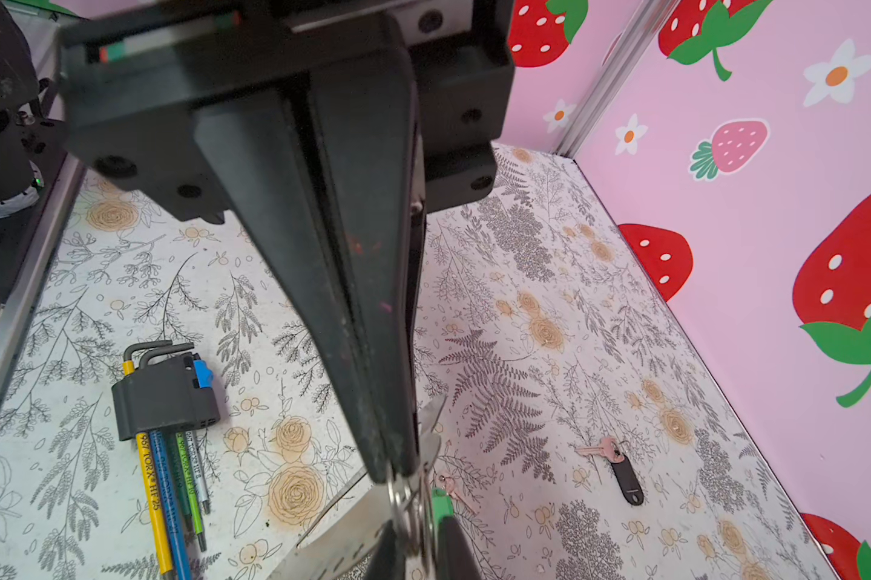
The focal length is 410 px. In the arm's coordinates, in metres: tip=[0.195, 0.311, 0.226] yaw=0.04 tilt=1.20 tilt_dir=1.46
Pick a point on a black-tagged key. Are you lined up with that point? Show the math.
Black-tagged key: pixel (620, 469)
Going straight down, the gripper lands at: (416, 543)
Error right in the image ~ 0.288 m
Error up in the image ~ 0.124 m
Image right, in the arm's axes = (cos(yaw), sin(yaw)) = (cos(0.04), sin(0.04)) = (0.999, 0.040)
Image up, in the arm's axes = (-sin(yaw), cos(yaw)) = (-0.040, 0.999)
Move = error right * image right + error up * image up = 0.288 * (0.999, 0.040) + 0.124 * (-0.040, 0.999) = (0.283, 0.135) m
Target = tip + move = (0.195, 0.311) + (0.283, 0.135) = (0.478, 0.446) m
Length of the move = sqrt(0.283**2 + 0.135**2) = 0.314 m
Lined up (within 0.02 m)? 0.314 >= 0.02, so no
